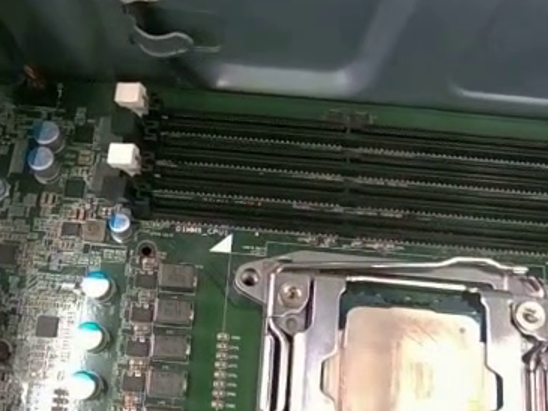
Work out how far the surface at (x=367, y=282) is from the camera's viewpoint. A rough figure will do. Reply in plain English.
The surface at (x=367, y=282) lies at roughly 179 mm from the camera.

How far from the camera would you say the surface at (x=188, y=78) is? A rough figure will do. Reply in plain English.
The surface at (x=188, y=78) has a depth from the camera of 198 mm.

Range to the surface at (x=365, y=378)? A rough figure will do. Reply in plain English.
The surface at (x=365, y=378) lies at roughly 166 mm from the camera.

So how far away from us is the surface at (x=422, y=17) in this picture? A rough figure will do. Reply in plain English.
Relative to the camera, the surface at (x=422, y=17) sits at a depth of 167 mm.

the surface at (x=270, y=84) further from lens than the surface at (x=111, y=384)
yes

